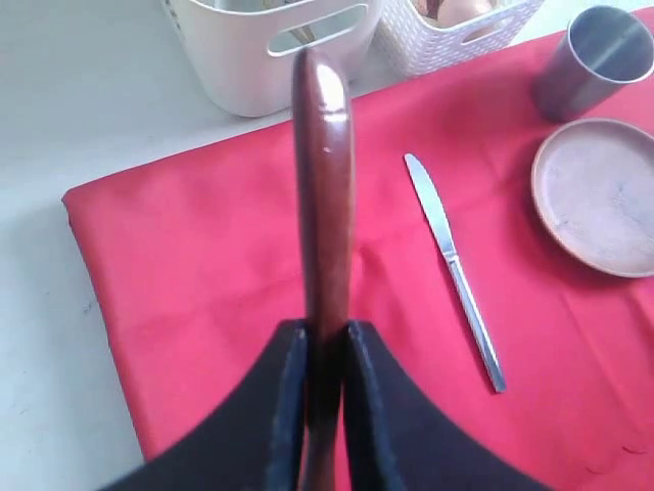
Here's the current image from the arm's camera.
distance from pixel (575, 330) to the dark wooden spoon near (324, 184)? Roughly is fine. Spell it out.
Thirty-nine centimetres
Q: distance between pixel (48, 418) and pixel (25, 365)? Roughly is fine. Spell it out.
Four centimetres
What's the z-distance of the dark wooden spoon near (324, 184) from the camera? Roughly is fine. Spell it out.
Nine centimetres
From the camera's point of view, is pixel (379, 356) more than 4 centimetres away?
Yes
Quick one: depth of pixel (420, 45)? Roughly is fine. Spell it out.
Forty-two centimetres
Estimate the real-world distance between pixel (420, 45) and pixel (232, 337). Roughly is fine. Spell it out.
Twenty-eight centimetres
